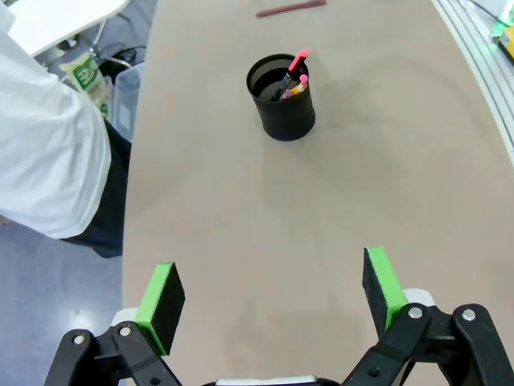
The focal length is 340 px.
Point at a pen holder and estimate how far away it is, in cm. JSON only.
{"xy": [287, 119], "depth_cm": 44.3}
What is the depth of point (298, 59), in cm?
41.1
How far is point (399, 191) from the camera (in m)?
0.43
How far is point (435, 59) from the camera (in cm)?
50.2
